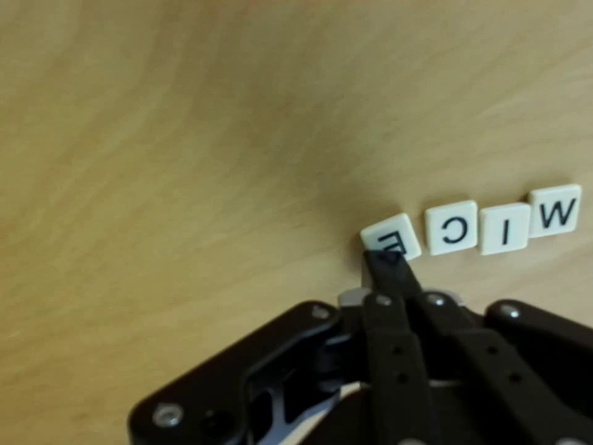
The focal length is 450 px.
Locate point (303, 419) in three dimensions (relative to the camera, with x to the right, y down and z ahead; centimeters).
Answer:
(0.2, 5.0, 11.5)

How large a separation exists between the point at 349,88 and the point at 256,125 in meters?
0.032

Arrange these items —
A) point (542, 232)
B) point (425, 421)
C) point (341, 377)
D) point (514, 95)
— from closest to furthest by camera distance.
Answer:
point (425, 421), point (341, 377), point (514, 95), point (542, 232)

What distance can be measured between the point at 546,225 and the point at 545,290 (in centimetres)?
3.6

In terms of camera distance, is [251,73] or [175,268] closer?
[251,73]

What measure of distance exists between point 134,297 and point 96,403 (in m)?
0.060

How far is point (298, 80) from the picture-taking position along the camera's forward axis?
141 mm

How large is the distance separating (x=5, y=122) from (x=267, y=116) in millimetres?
79

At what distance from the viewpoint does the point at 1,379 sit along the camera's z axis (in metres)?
0.185

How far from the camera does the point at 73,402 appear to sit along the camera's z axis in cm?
19.4

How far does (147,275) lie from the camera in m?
0.168

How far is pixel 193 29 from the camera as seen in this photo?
0.433ft

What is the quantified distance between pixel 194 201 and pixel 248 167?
23 millimetres

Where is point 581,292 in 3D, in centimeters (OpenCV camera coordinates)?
(12.2, 3.0, 19.2)

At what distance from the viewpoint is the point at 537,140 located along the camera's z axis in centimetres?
15.8

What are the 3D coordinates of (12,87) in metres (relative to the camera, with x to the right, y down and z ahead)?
(-0.083, -0.040, 0.135)

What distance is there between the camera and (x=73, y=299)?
0.170m

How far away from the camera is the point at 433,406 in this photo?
78 mm

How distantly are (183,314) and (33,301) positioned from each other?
5.4 cm

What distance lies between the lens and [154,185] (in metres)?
0.152

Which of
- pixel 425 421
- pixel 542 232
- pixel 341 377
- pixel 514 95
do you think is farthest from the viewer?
pixel 542 232

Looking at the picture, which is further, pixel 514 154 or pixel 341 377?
pixel 514 154

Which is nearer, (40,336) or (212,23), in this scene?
(212,23)
